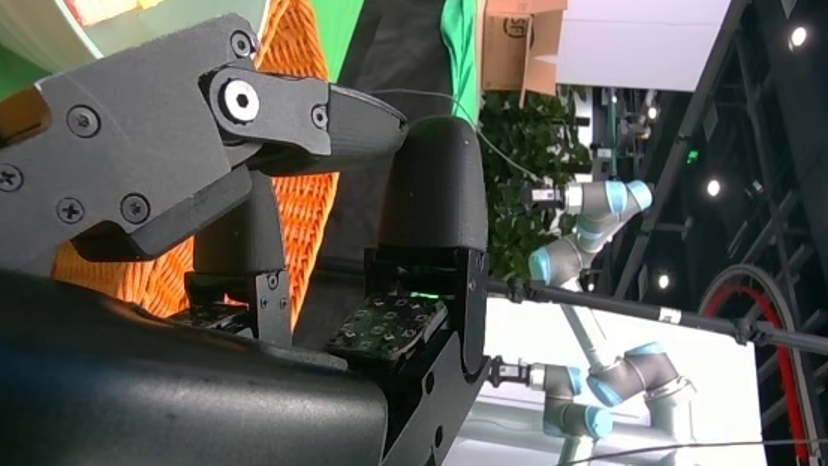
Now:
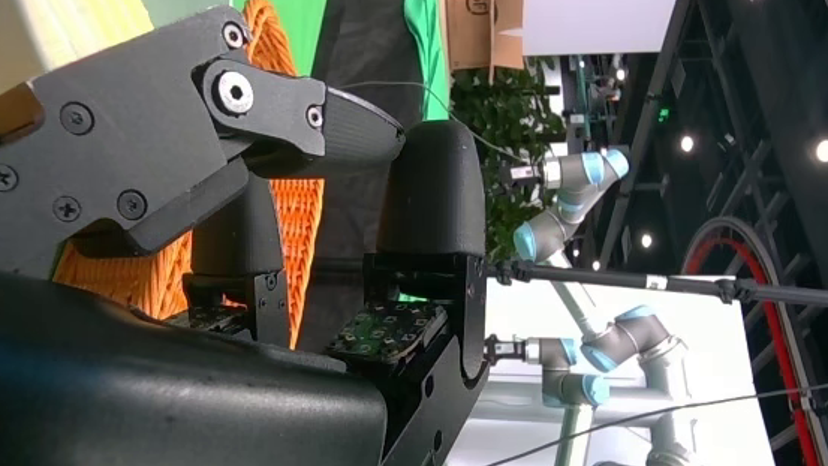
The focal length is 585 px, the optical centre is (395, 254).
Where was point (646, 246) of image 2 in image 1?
[662, 287]
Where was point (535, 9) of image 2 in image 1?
[572, 38]
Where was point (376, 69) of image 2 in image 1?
[406, 78]
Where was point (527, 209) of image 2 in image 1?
[546, 236]
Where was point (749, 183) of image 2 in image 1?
[773, 233]
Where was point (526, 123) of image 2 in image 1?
[552, 152]
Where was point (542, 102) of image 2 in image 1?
[571, 132]
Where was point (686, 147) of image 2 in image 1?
[712, 191]
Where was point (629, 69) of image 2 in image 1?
[661, 108]
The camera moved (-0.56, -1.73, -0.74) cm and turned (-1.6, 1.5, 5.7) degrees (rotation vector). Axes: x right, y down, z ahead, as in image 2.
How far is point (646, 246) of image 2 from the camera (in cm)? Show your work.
In image 1: (662, 287)
Lens distortion: small
With the camera's turn undone = (662, 287) rotated by (1.6, -1.5, -5.7) degrees = (645, 245)
Shift in x = 645 - 646 = -1 px, too small to triangulate
Estimated depth ≈ 618.5 cm
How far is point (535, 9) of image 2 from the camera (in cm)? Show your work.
In image 1: (572, 38)
Lens distortion: small
With the camera's turn undone = (572, 38) rotated by (1.6, -1.5, -5.7) degrees = (534, 5)
Shift in y = 5 - 9 = -4 px, too small to triangulate
Estimated depth ≈ 281.4 cm
